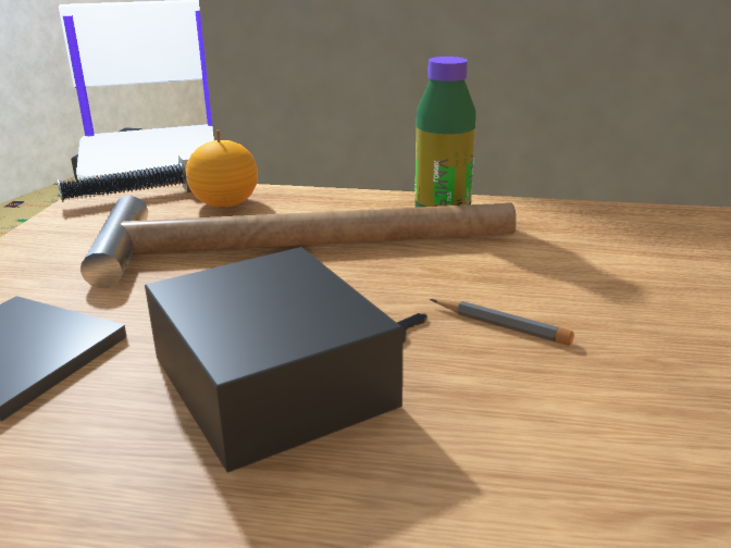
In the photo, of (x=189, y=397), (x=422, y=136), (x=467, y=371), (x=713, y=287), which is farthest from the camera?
(x=422, y=136)

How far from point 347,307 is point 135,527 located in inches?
5.54

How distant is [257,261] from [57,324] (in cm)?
12.8

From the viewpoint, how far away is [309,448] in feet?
1.149

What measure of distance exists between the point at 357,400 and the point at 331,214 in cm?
22.2

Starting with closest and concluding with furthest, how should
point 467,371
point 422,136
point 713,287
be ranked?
point 467,371 < point 713,287 < point 422,136

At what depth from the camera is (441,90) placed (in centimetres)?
55.7

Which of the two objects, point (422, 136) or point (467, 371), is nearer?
point (467, 371)

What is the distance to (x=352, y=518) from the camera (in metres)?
0.309

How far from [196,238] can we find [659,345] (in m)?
0.326

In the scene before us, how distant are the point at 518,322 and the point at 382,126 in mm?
601

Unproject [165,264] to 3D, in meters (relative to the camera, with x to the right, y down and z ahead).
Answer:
(-0.145, -0.007, 0.536)

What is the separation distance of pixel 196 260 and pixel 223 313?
0.182 metres

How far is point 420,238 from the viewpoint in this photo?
1.849ft

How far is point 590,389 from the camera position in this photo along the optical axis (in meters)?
0.388

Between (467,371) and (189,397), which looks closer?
(189,397)

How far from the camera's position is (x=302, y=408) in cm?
34.3

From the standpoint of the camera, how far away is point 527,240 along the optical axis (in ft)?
1.858

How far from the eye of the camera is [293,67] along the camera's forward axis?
0.977 metres

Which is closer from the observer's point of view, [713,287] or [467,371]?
[467,371]

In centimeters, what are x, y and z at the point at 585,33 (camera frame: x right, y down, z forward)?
(27.1, -29.7, 89.3)

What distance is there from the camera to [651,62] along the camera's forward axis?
895 mm

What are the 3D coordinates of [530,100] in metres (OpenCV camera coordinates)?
(0.213, -0.225, 0.941)
